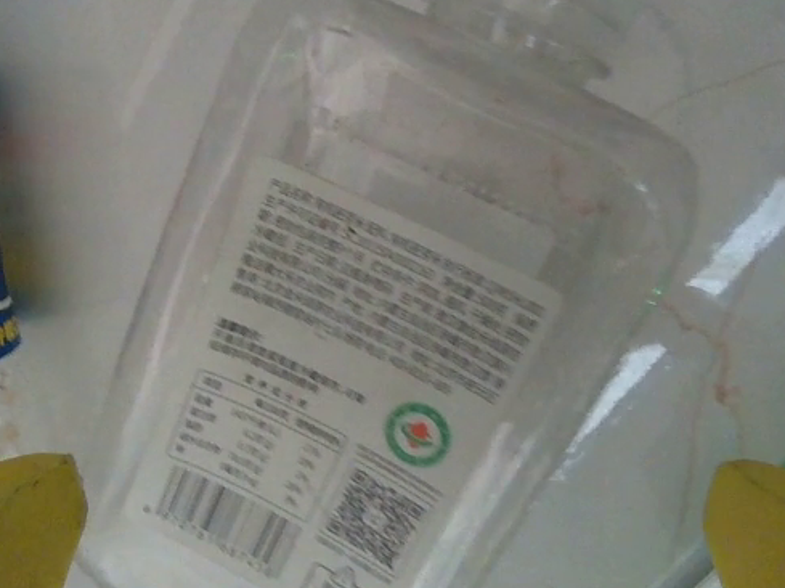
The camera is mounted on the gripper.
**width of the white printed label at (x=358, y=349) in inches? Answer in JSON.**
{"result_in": 2.3}

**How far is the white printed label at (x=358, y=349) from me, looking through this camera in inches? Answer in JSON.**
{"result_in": 4.6}

